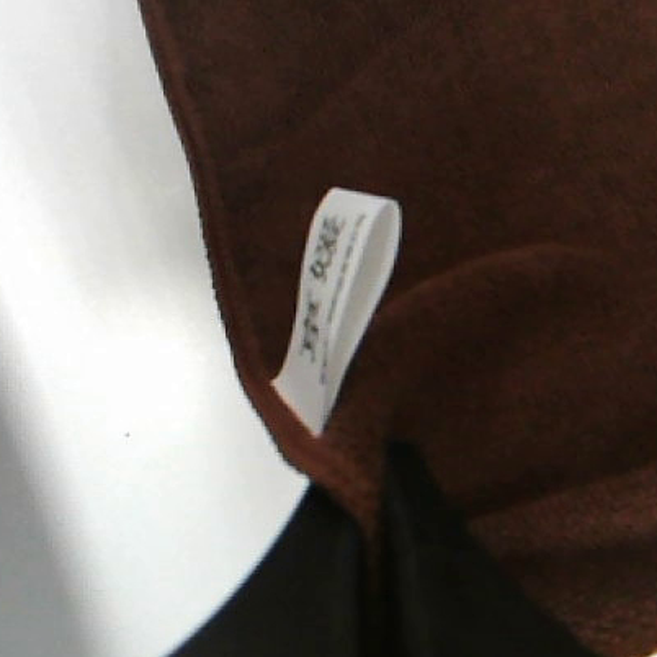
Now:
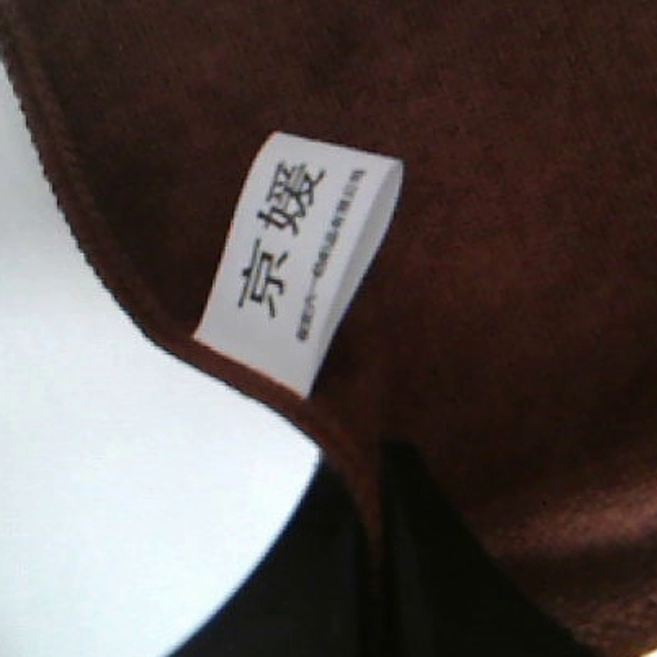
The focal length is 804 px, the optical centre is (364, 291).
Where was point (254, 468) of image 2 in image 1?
hidden
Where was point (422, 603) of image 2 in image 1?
on the gripper
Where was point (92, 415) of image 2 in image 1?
[245, 526]
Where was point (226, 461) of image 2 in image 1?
hidden
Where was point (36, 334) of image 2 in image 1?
[222, 462]
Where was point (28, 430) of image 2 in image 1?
[198, 533]
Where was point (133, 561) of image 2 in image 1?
hidden
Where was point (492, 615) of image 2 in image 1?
on the gripper
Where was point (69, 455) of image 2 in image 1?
[222, 555]
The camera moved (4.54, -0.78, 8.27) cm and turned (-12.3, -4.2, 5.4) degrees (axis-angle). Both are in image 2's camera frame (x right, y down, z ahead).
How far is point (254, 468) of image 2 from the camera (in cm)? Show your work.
Match in image 1: hidden, so can't triangulate
Depth ≈ 18.5 cm
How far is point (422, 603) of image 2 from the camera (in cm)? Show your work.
Match in image 1: it moves with the camera, so can't triangulate
Depth ≈ 7.7 cm
